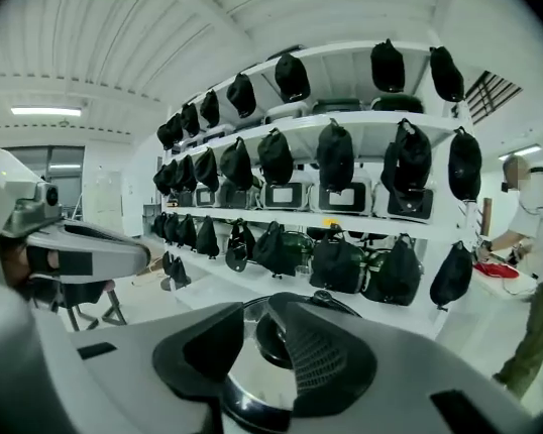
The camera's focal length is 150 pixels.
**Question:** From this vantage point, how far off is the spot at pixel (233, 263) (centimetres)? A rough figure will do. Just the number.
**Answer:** 79

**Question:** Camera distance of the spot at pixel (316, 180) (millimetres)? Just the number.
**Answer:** 807

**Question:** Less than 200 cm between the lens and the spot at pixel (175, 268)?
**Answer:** Yep.

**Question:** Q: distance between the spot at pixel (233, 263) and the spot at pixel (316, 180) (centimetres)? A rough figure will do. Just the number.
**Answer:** 64

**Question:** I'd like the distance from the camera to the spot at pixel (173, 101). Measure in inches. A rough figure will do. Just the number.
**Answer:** 76

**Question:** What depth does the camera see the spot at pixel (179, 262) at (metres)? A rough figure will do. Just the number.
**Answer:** 1.10

